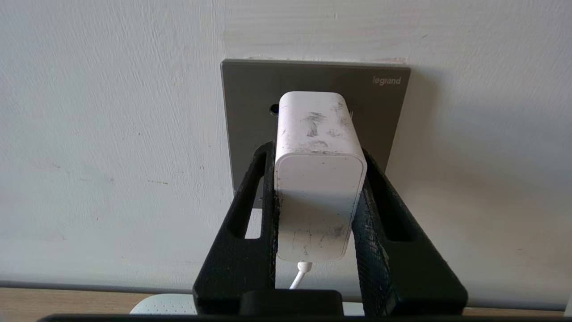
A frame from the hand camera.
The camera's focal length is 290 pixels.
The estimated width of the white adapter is 3 centimetres.
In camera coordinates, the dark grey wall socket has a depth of 15 centimetres.
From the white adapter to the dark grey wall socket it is 7 centimetres.
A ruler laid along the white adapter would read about 7 centimetres.
